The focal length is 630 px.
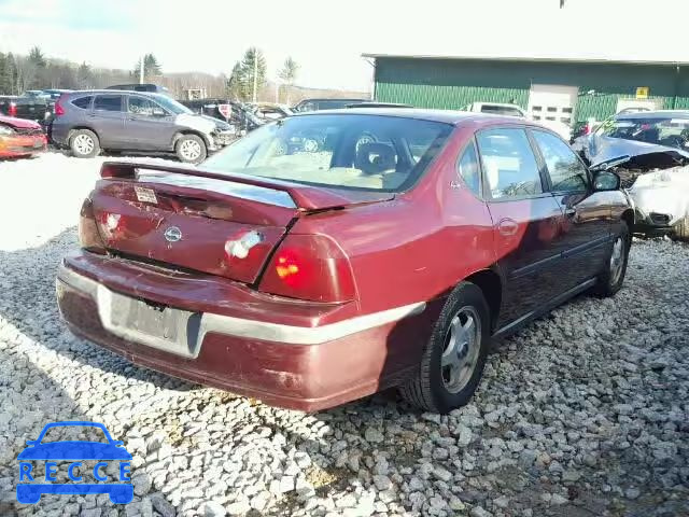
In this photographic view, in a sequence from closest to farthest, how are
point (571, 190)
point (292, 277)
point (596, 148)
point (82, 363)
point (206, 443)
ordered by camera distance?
point (292, 277)
point (206, 443)
point (82, 363)
point (571, 190)
point (596, 148)

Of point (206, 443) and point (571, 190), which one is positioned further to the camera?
point (571, 190)

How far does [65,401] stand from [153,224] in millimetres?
1117

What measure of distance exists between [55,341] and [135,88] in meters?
21.0

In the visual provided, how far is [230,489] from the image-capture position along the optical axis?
2504mm

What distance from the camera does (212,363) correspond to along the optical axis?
246 centimetres

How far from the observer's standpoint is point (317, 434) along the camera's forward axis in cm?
294

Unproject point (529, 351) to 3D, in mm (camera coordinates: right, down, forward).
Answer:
(1202, 606, 4090)

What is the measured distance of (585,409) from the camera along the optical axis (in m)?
3.35

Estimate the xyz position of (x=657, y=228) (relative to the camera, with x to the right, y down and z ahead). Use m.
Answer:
(3.79, -0.36, 7.62)

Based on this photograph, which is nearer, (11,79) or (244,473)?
(244,473)

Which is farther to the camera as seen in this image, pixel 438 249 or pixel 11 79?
pixel 11 79

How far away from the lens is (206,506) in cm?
238

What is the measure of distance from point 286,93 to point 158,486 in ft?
260

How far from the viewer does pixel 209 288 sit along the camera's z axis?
2.48 meters

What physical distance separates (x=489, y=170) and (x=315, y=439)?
1656mm

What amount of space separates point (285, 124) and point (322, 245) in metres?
1.71

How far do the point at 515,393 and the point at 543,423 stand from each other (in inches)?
12.5

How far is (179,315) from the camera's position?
2510 mm

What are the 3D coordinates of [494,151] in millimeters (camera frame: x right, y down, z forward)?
(836, -596, 3496)

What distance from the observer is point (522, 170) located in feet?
12.3

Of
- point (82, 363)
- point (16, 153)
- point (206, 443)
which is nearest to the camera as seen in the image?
point (206, 443)

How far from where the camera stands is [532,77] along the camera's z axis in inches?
1008
